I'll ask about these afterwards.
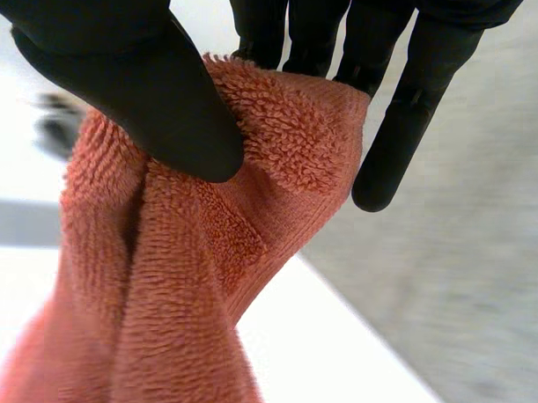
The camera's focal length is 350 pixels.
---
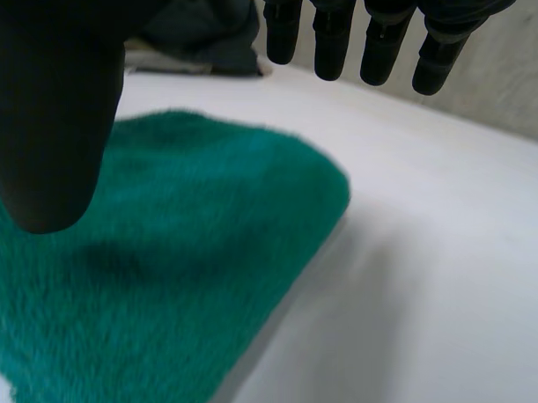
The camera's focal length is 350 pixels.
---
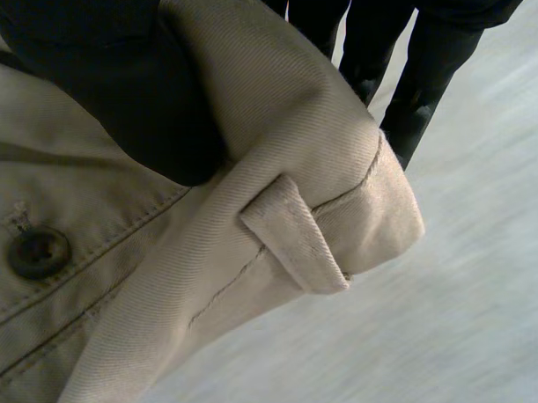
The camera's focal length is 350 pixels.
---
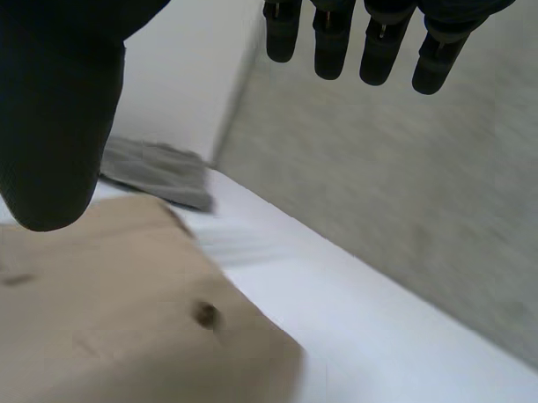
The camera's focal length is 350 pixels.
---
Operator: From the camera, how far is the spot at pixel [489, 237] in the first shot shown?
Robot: Its depth is about 0.559 m.
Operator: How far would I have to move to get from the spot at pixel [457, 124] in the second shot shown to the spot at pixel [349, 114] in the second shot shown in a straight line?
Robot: The distance is about 0.187 m.
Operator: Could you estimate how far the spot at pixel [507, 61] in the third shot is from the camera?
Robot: The depth is 0.664 m.
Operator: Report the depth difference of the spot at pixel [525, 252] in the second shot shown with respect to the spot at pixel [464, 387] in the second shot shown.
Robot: About 0.097 m further away.
